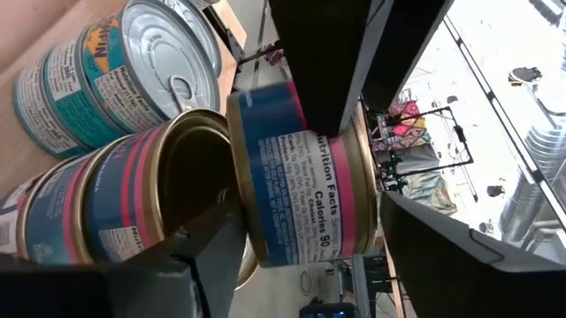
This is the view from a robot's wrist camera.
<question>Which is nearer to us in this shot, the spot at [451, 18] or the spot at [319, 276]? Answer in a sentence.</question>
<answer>The spot at [319, 276] is closer to the camera.</answer>
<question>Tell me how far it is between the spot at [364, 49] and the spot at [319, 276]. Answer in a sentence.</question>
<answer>I get 3.375 meters.</answer>
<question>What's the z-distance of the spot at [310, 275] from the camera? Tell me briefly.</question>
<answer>2.955 meters.</answer>
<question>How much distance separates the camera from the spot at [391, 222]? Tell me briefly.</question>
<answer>Roughly 0.092 meters from the viewpoint.</answer>
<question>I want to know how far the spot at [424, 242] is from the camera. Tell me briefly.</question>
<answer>Estimated at 0.075 meters.</answer>
